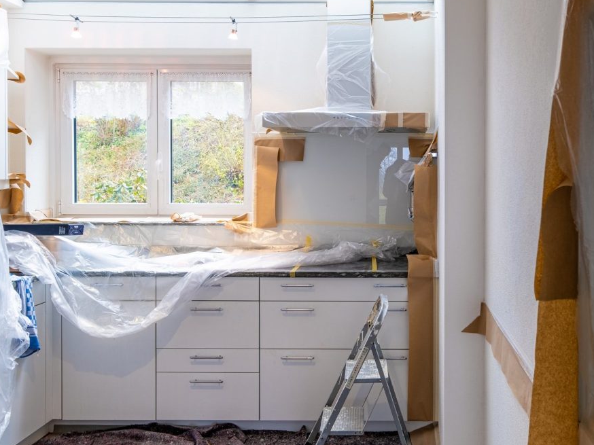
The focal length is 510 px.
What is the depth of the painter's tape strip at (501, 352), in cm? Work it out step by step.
Opposite edges: (470, 322), (529, 413)
Actual span: about 33.1 cm
Apparent span = sqrt((529 - 470)^2 + (413 - 322)^2) = 108 px
Depth = focal length * actual span / apparent span = 510 * 33.1 / 108 = 156.3 cm
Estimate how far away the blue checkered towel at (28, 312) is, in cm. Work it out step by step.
Opposite edges: (22, 275), (30, 355)
Actual span: about 35.4 cm
Apparent span = sqrt((30 - 22)^2 + (355 - 275)^2) = 80 px
Depth = focal length * actual span / apparent span = 510 * 35.4 / 80 = 225.7 cm
